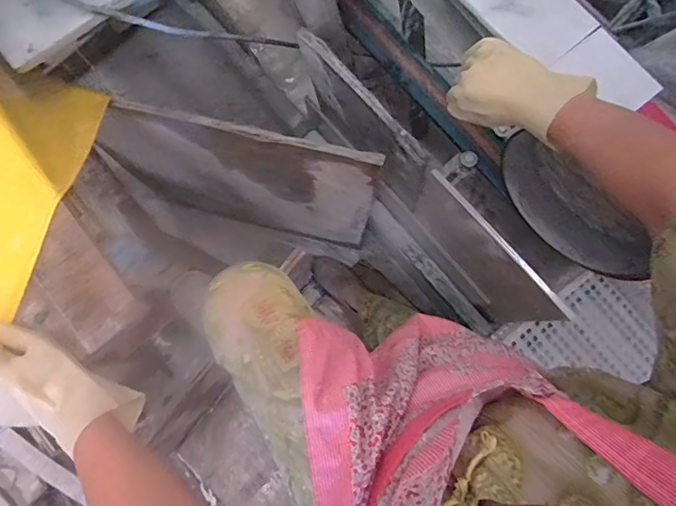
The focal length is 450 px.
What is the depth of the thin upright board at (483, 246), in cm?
85.1
